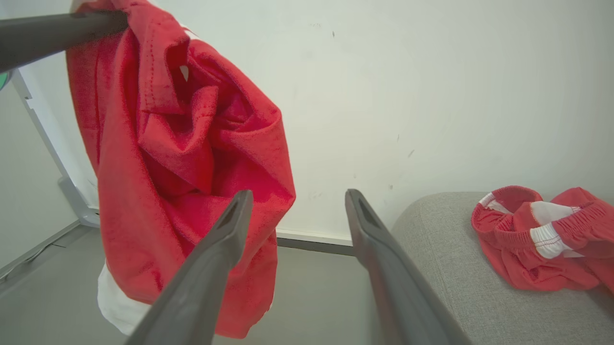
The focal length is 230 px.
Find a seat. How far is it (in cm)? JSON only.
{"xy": [445, 273], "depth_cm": 28.2}
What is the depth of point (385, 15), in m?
0.410
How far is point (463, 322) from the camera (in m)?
0.231
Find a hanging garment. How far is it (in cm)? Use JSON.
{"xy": [183, 157], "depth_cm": 12.7}
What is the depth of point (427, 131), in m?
0.494
